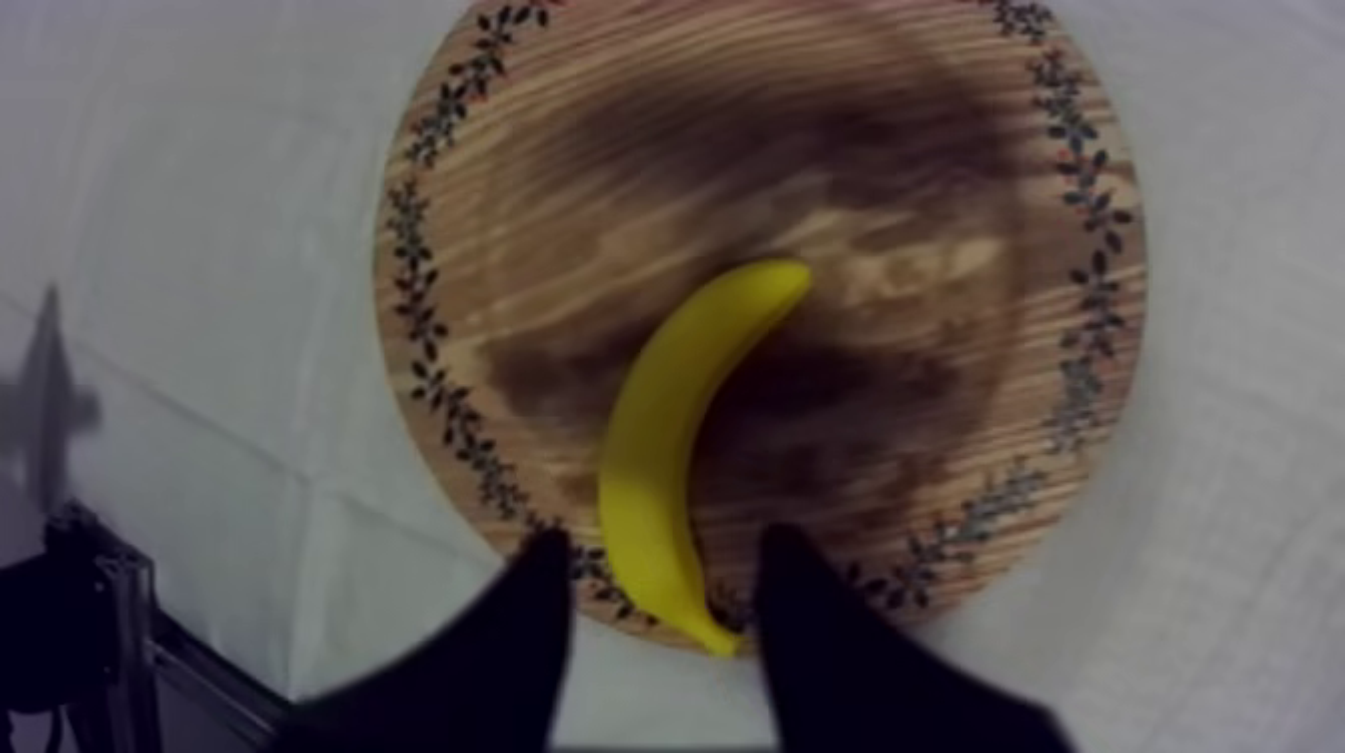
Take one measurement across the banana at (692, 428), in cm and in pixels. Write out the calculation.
Actual span ≈ 12.5 cm
Endpoints: (656, 616), (723, 274)
Apparent span = √((723 − 656)² + (616 − 274)²) = 349 px
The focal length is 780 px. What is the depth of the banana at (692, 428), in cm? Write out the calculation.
Depth = focal length × actual span ÷ apparent span = 780 × 12.5 ÷ 349 = 27.9 cm
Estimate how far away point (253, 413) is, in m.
0.343
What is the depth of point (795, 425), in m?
0.289
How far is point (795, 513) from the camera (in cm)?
29.1
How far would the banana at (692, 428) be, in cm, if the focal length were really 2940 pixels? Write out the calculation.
Depth = focal length × actual span ÷ apparent span = 2940 × 12.5 ÷ 349 = 105.3 cm
